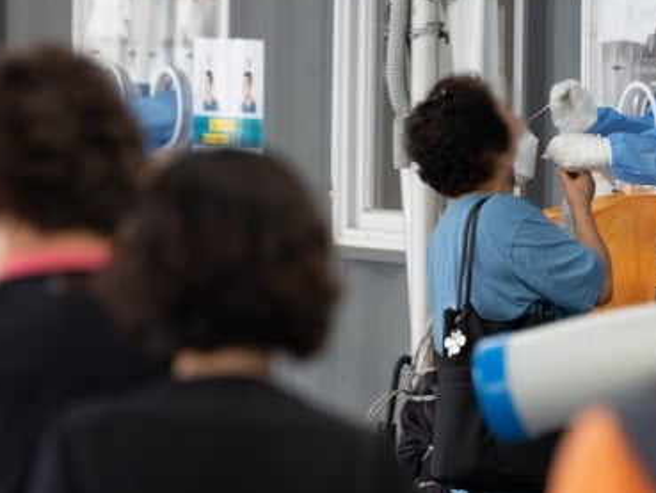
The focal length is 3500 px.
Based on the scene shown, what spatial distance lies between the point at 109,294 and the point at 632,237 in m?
6.45

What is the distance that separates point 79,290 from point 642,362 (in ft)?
2.35

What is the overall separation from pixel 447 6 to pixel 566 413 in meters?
5.73

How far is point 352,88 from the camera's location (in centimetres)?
1361

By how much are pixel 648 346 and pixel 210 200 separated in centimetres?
73

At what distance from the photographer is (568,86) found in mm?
9893

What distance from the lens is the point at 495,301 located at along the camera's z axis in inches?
337

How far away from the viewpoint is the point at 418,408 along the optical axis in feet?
30.4

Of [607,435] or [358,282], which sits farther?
[358,282]

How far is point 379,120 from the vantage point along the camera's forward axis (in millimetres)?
13577

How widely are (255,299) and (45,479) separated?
0.31 m

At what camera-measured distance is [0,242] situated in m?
4.46

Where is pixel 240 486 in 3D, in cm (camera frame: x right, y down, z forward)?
(-10, 27, 391)

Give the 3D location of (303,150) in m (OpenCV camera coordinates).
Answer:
(-0.10, -0.38, 14.02)

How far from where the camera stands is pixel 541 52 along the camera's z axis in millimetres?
11836

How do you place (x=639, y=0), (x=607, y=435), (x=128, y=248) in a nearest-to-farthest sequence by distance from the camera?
1. (x=607, y=435)
2. (x=128, y=248)
3. (x=639, y=0)

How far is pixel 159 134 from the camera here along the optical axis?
14.4m

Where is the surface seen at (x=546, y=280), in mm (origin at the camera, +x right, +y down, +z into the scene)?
(531, 82, 8499)

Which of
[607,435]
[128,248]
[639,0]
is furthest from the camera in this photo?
[639,0]

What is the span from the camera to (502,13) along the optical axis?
1188cm

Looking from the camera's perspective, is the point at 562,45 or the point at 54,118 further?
the point at 562,45

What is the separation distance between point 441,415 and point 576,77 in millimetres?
3332
